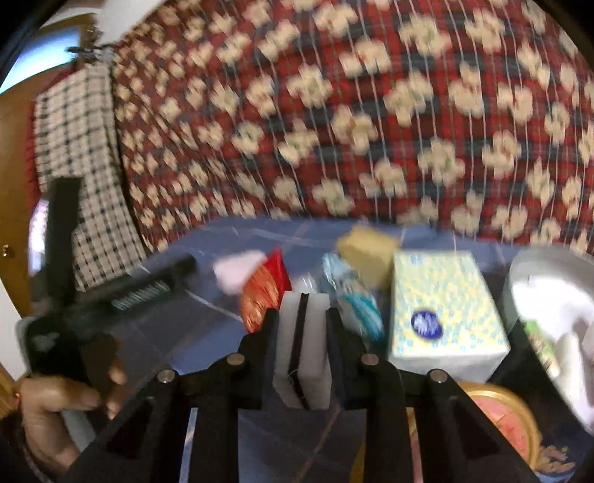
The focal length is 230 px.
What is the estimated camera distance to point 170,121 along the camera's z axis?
48.6 centimetres

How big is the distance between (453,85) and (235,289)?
41.0 cm

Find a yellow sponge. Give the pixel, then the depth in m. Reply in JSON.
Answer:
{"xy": [367, 246], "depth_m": 0.244}

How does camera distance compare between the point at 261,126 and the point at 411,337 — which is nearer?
the point at 411,337

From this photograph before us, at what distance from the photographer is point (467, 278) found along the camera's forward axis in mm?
157

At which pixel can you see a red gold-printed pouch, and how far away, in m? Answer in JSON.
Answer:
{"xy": [264, 290], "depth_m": 0.215}

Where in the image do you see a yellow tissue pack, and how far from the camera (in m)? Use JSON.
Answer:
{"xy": [444, 305], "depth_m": 0.141}

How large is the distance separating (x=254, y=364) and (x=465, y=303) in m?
0.156

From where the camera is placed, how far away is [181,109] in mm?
455

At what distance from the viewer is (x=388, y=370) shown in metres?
0.065

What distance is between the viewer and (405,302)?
157 mm

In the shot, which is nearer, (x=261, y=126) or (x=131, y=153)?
(x=261, y=126)

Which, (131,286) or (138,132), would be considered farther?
(138,132)

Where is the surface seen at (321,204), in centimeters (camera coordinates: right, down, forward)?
(4.7, -7.0, 43.8)

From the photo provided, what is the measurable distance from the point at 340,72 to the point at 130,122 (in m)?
0.768

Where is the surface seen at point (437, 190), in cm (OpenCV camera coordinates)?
(22.5, -8.5, 31.8)

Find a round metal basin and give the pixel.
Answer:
(553,267)

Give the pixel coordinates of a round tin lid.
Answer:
(500, 421)

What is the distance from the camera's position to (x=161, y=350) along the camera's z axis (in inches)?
8.47

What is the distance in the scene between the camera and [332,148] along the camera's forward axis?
360mm

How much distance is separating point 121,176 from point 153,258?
1.819 ft

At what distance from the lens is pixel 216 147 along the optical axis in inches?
18.41
